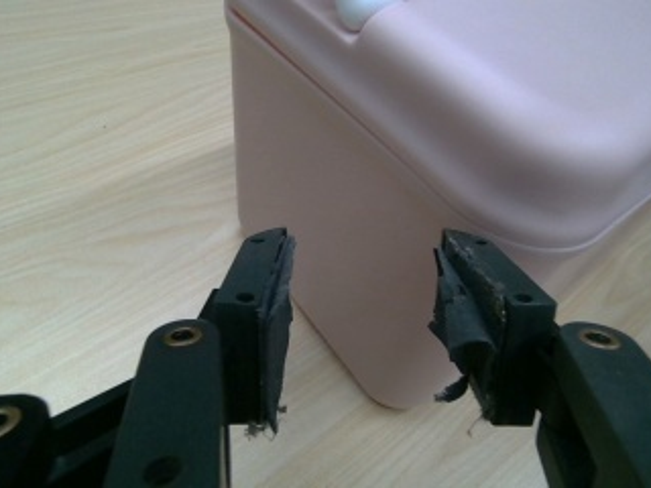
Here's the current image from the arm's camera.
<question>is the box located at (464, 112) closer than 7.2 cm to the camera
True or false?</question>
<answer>false</answer>
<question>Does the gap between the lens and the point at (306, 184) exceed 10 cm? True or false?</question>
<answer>true</answer>
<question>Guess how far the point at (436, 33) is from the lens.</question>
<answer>about 10.6 cm</answer>
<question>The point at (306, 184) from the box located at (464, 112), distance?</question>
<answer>about 8.0 cm</answer>
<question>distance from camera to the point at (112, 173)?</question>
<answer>about 27.4 cm</answer>
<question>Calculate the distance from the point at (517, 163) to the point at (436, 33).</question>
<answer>about 3.8 cm</answer>
